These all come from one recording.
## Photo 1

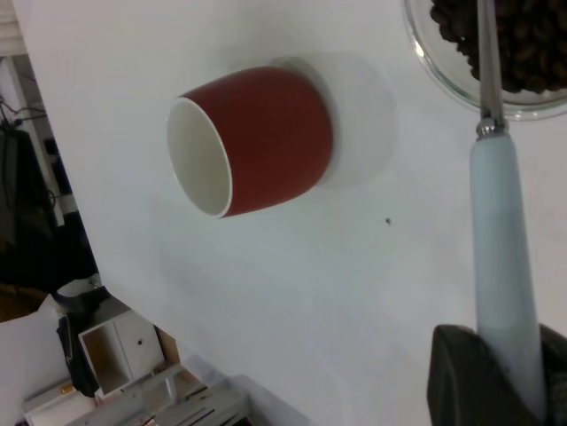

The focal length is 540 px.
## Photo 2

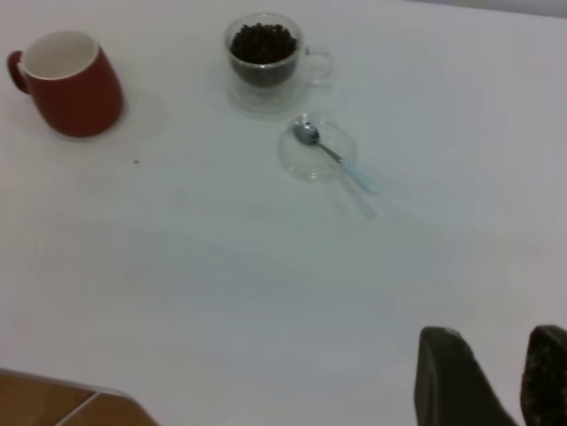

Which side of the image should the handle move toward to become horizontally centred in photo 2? Right
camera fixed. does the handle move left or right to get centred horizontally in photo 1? Left
